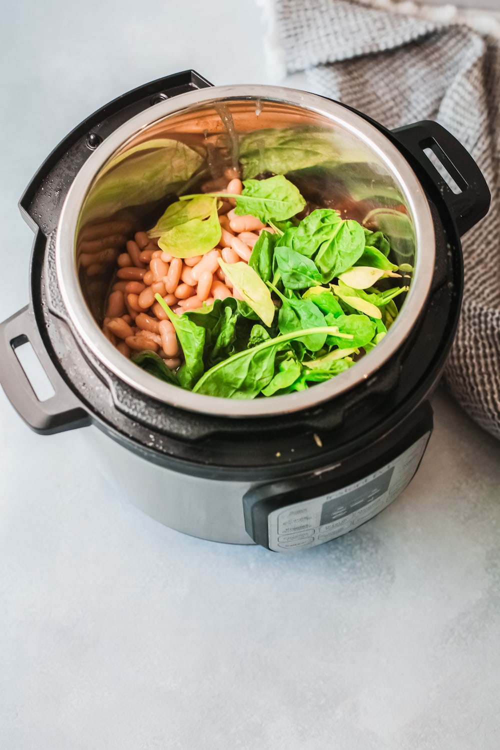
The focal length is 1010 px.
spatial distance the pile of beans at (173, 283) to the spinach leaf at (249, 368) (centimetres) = 10.6
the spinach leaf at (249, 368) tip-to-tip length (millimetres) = 86
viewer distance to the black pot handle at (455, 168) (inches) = 24.3
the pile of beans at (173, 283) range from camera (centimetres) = 66.2
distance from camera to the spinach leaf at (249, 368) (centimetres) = 58.7
